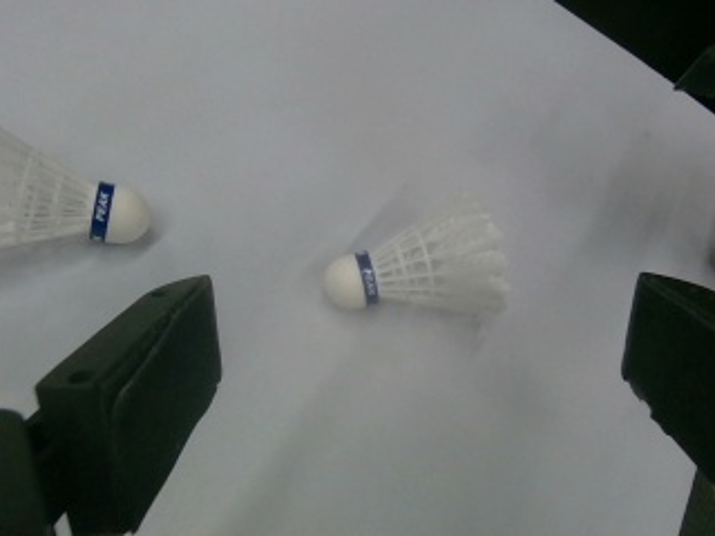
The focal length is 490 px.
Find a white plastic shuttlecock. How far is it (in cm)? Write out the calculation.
Position in the image: (436, 264)
Opposite edges: (356, 253), (501, 253)
Span in pixels = 501 − 356 = 145 px
Physical span ≈ 6.5 cm
Depth = focal length × physical span / span in pixels = 490 × 6.5 / 145 = 22.0 cm
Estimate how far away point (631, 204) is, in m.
0.33
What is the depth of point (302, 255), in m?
0.24
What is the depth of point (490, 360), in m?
0.25
